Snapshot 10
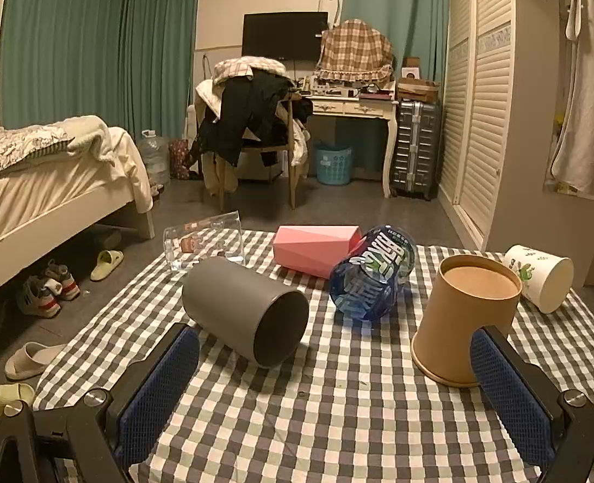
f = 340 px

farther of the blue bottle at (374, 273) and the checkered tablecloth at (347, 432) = blue bottle
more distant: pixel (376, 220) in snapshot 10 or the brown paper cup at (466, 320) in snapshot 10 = pixel (376, 220) in snapshot 10
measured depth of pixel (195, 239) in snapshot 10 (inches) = 14.9
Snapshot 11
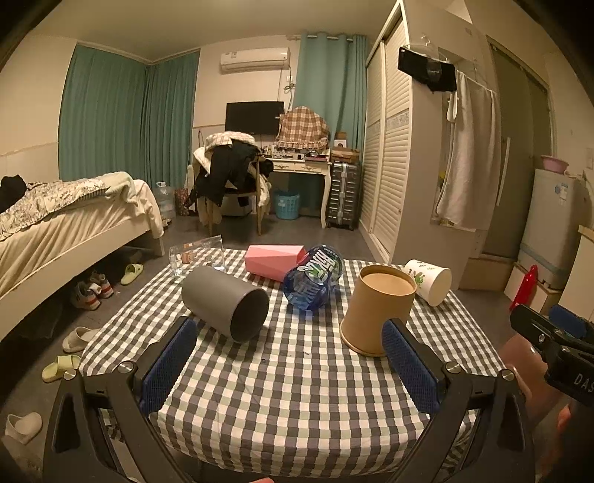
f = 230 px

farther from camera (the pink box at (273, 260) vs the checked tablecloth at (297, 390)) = pink box
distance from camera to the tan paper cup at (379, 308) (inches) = 8.9
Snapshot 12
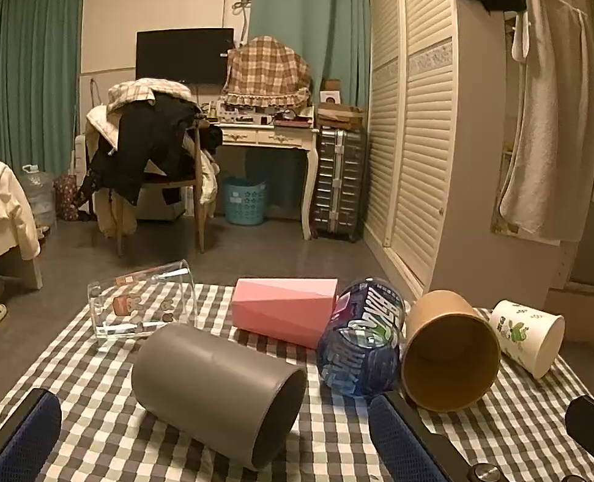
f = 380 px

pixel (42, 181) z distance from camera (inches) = 86.0
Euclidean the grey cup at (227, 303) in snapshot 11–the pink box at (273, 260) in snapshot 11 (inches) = 5.9
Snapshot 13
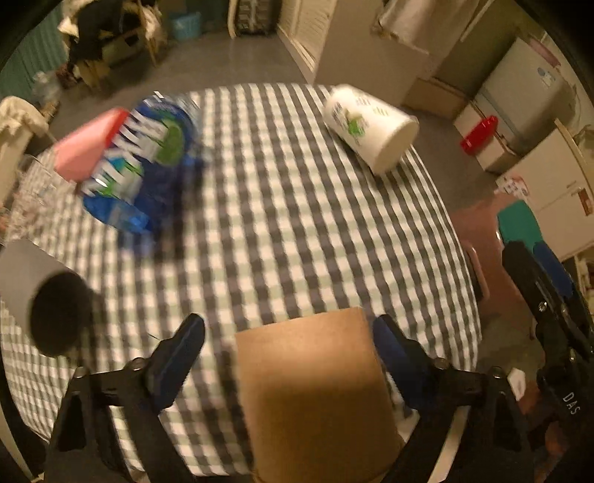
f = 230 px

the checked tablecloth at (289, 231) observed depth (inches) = 7.0
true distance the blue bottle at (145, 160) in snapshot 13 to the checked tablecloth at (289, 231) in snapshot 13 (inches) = 4.7
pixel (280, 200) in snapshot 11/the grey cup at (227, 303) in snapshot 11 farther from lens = pixel (280, 200) in snapshot 11
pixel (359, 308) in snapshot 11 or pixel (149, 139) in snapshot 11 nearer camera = pixel (359, 308) in snapshot 11
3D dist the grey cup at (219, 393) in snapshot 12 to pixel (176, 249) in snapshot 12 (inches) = 76.1
